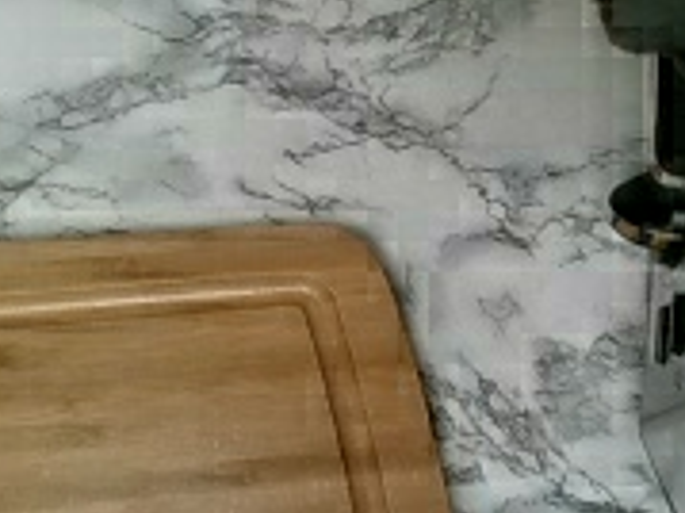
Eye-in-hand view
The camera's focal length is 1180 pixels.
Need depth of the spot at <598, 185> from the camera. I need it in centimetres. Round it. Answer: about 36 cm
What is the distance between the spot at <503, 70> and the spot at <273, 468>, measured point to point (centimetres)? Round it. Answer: about 14 cm
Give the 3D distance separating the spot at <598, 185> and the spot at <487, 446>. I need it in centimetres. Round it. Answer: about 9 cm
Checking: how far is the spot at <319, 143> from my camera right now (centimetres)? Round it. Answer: about 37 cm
